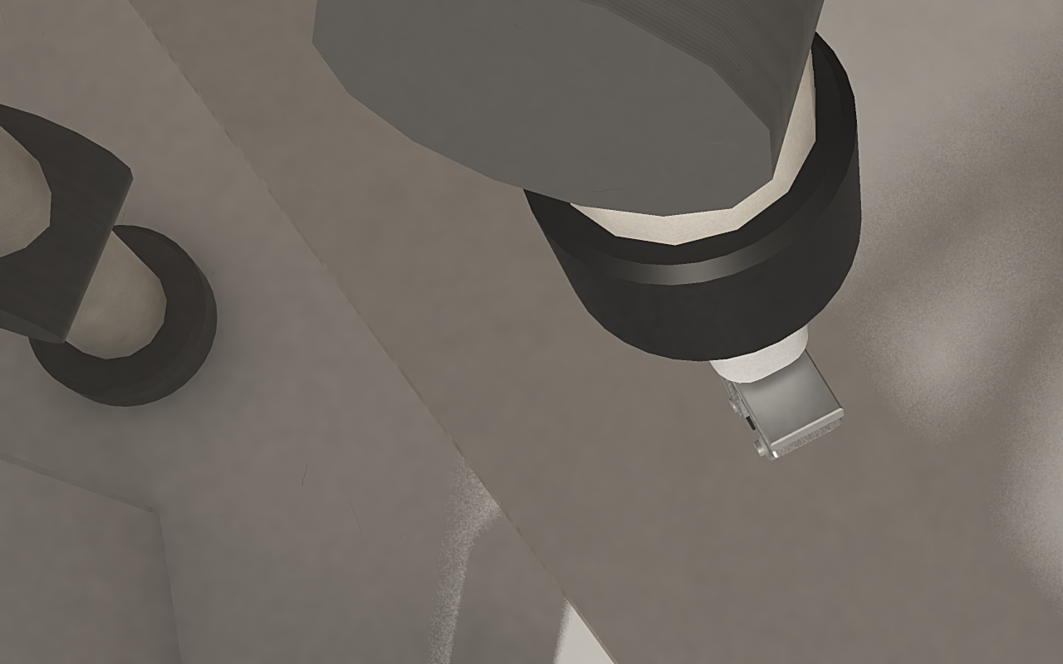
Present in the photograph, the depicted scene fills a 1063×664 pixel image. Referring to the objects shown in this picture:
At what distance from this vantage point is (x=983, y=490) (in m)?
1.411

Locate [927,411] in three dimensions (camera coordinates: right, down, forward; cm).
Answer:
(45.7, 9.1, 143.3)

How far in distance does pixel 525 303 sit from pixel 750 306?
3.912 ft

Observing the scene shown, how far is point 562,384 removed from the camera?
1434mm

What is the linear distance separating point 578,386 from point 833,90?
46.51 inches

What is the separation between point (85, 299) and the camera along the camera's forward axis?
0.579 metres

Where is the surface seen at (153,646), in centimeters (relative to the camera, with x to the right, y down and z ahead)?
(-18.9, 15.7, 62.1)

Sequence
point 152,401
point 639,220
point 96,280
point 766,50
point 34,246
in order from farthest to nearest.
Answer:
point 152,401 → point 96,280 → point 34,246 → point 639,220 → point 766,50

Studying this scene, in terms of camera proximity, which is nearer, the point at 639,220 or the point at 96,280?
the point at 639,220

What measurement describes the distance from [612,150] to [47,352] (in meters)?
0.547

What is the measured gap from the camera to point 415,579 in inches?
26.74

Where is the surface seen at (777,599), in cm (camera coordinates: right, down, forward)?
(27.3, 29.7, 137.9)

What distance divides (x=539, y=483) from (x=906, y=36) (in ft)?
2.366

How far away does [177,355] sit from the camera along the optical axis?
26.43 inches

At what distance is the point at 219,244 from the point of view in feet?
2.373

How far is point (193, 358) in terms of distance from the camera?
0.683 m

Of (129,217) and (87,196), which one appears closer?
(87,196)

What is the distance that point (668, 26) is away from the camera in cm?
16.1

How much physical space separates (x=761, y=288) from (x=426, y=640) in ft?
1.508

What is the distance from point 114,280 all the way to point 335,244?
34.70 inches

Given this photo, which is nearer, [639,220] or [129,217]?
[639,220]

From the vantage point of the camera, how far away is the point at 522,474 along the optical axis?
1408 millimetres

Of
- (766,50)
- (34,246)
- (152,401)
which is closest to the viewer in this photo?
(766,50)
